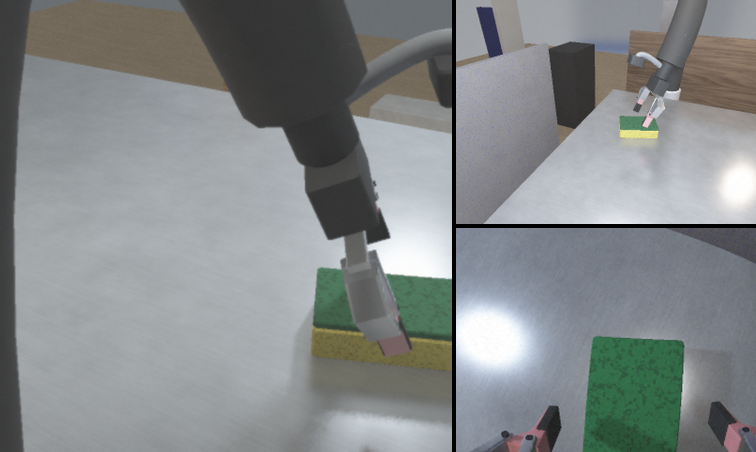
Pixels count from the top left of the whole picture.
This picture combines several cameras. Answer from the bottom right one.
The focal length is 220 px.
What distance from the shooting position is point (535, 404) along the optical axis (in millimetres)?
208

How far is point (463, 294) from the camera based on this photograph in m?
0.259

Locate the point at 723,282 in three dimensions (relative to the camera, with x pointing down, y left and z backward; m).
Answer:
(-0.054, -0.114, -0.189)

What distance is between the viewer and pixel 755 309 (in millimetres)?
177

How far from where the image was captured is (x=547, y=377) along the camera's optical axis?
210mm

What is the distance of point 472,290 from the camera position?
25.6 cm

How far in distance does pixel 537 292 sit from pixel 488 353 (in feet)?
0.297

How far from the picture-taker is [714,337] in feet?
0.599

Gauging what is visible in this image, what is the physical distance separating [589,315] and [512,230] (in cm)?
17.6

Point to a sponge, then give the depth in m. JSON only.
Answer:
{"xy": [633, 406], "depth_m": 0.156}

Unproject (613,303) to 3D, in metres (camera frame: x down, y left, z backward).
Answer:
(-0.035, -0.007, -0.209)

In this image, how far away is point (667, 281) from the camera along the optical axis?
20.1cm

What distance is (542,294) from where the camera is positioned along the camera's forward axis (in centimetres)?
22.8
